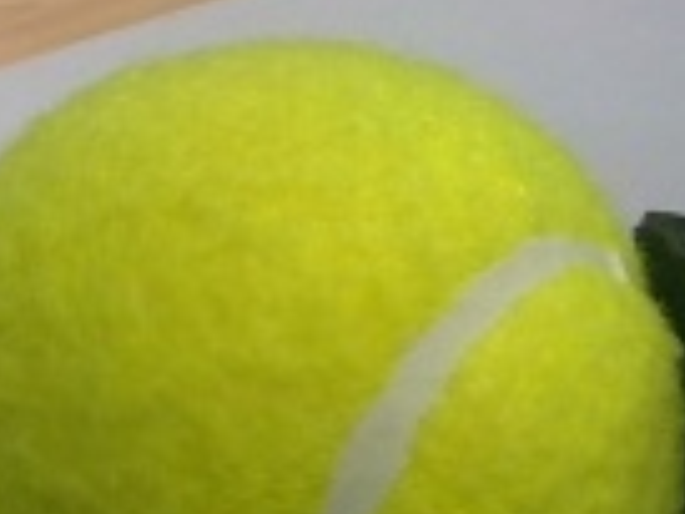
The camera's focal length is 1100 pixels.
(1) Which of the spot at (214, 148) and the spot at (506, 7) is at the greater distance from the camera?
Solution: The spot at (506, 7), it's more distant.
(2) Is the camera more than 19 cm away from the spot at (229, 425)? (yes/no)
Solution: No.
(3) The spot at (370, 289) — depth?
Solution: It's 7.9 cm away.
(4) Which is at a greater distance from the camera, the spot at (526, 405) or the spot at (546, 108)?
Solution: That's the spot at (546, 108).
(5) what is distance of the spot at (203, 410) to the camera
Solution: It's roughly 7.6 cm from the lens.
